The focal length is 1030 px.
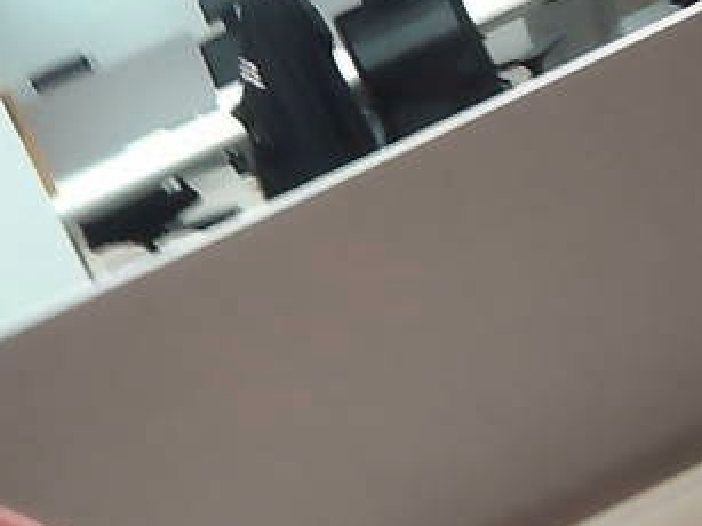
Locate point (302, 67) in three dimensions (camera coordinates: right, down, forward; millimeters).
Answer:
(-143, -565, 3095)

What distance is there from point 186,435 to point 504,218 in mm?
255

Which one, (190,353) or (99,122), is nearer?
(190,353)

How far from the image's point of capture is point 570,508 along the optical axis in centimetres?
77.6

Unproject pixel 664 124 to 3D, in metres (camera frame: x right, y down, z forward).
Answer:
(0.207, -0.090, 0.730)

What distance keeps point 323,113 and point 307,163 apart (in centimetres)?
16.7

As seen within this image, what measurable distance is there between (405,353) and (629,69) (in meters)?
0.233

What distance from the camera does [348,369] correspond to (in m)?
0.693

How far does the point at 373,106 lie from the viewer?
3535 mm

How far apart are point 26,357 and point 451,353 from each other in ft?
0.933

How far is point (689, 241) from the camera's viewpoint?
0.758 meters

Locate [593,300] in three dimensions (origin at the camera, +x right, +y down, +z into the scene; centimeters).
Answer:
(16.8, 2.7, 74.3)

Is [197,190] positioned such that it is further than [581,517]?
Yes

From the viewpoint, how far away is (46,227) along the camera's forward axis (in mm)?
2449

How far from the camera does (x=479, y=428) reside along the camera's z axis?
735mm

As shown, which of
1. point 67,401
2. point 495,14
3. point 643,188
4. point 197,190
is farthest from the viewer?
point 197,190

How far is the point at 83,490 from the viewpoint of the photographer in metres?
0.644

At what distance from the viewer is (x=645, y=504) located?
2.521 ft

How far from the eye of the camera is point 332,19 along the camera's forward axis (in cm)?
358.9

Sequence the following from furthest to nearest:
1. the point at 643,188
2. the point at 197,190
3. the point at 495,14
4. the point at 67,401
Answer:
1. the point at 197,190
2. the point at 495,14
3. the point at 643,188
4. the point at 67,401

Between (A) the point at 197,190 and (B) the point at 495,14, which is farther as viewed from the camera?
(A) the point at 197,190

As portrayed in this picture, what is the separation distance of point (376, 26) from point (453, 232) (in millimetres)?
2923

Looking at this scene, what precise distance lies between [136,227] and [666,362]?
147.61 inches
